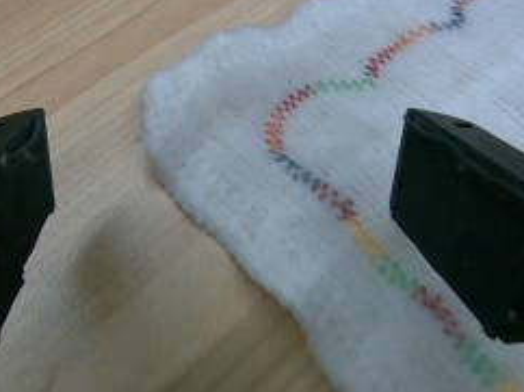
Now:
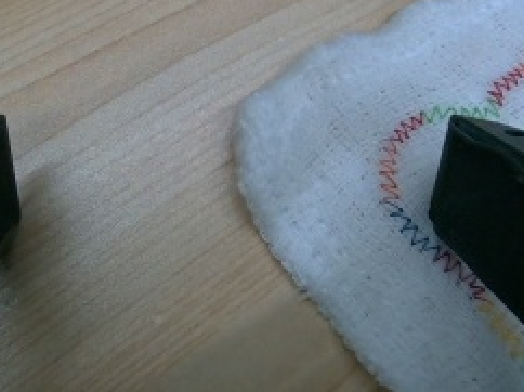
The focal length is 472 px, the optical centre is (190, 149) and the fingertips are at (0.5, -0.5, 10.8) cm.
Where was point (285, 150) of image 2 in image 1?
[178, 117]
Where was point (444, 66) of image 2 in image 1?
[326, 49]
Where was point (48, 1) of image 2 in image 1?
out of view
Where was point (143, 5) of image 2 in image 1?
[75, 34]
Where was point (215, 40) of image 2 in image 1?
[133, 56]
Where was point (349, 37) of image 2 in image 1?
[244, 28]
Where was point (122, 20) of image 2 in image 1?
[57, 48]
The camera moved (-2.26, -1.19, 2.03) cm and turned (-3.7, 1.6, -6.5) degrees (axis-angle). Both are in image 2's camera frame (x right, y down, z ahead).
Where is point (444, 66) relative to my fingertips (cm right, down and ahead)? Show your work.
Same point in image 1: (326, 49)
Lens distortion: small
With the camera's turn undone = (326, 49) rotated by (3.7, -1.6, 6.5) degrees = (326, 33)
Shift in x = 326 - 444 = -118 px
Pixels from centre = 326 - 190 = 136 px
Depth = (focal length · move right - pixels from centre · move ahead) / shift = (472 · (-2.26) - 136 · 2.03) / (-118) = (-1066.72 - 276.08) / (-118) = -1342.8 / (-118) = 11.4 cm
Right of the camera = (x - centre x) · depth / focal length = (444 - 190) · 11.4 / 472 = 6.1 cm
Down from the camera = (y - centre y) · depth / focal length = (66 - 149) · 11.4 / 472 = -2.0 cm
Offset = (right, down, depth) - fingertips = (6.1, -2.0, 11.4) - (0.5, -0.5, 10.8) = (5.6, -1.5, 0.6) cm
If I closed now, would that point be between the fingertips? no
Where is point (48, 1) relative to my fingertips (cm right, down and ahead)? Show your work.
Same point in image 1: out of view, so can't triangulate
Depth ≈ 11.9 cm
Right of the camera = (x - centre x) · depth / focal length = (48 - 190) · 11.9 / 472 = -3.6 cm
Down from the camera = (y - centre y) · depth / focal length = (1 - 149) · 11.9 / 472 = -3.7 cm
Offset = (right, down, depth) - fingertips = (-3.6, -3.7, 11.9) - (0.5, -0.5, 10.8) = (-4.1, -3.2, 1.1) cm
If I closed now, would that point be between the fingertips? no
